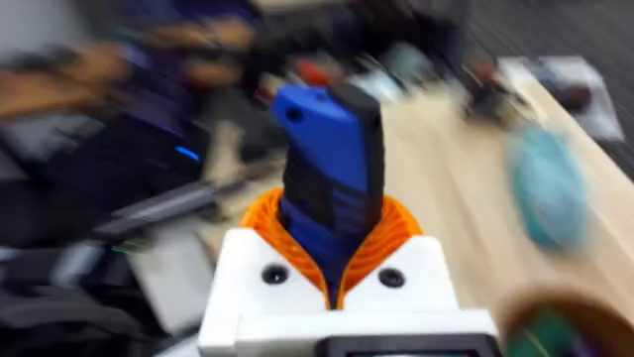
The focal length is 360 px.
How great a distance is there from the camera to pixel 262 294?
122 millimetres

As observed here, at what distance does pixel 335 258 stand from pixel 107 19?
11.868 ft

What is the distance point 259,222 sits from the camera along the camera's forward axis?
6.31 inches

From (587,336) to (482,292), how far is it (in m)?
0.12

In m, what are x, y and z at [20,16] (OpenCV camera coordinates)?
(-1.899, -0.992, 2.284)

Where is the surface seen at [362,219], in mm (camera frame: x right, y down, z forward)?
(18, 21, 164)

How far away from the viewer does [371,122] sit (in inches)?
5.91

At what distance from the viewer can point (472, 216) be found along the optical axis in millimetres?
612

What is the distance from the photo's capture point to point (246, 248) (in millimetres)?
140

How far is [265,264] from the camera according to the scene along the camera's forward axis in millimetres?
133

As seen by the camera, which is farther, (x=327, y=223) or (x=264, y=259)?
(x=327, y=223)

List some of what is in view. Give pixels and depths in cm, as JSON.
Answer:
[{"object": "screwdriver", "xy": [332, 183], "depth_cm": 16.1}]

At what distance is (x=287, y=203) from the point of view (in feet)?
0.55

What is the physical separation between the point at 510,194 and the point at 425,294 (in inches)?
22.55

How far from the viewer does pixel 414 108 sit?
874 millimetres

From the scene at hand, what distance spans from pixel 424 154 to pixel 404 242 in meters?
0.63

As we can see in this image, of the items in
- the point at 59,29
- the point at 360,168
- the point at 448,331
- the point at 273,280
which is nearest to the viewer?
the point at 448,331

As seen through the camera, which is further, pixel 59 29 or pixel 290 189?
pixel 59 29
